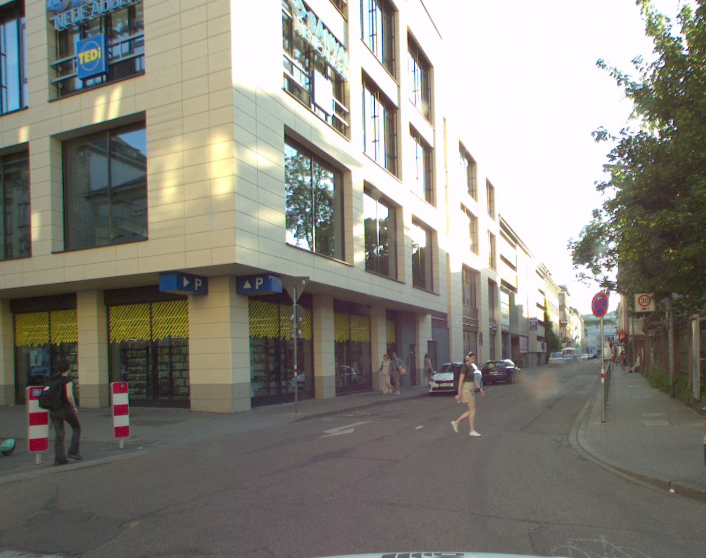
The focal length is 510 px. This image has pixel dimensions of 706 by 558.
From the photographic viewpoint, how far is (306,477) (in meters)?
7.01

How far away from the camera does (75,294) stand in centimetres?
1765

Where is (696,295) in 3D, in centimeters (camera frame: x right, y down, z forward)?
(860, 35, 1198)

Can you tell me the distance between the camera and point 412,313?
2626 cm

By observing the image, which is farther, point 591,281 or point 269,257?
point 591,281

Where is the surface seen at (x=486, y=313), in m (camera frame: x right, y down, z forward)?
(11.10, 2.77, 41.20)

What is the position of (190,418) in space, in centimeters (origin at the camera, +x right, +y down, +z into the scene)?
(-443, 384, 1445)

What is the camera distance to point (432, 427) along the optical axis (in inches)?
463

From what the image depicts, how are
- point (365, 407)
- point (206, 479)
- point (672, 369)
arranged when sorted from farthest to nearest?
1. point (672, 369)
2. point (365, 407)
3. point (206, 479)

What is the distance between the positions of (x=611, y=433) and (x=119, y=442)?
9532mm

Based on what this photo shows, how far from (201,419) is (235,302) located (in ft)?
10.8

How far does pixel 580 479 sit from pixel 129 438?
25.9 feet

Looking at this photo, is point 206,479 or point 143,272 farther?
point 143,272

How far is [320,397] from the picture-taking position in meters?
18.7

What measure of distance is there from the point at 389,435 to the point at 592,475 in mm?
4907

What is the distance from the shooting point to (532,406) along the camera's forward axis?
53.8 feet

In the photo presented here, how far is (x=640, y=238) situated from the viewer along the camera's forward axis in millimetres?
11655

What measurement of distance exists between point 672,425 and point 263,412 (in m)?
11.1

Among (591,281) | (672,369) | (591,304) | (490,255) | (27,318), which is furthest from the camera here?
(490,255)

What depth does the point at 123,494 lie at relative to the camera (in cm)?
650

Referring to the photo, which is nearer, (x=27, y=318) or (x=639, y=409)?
(x=639, y=409)

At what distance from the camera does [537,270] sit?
72.8 m

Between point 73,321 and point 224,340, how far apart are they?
657 cm
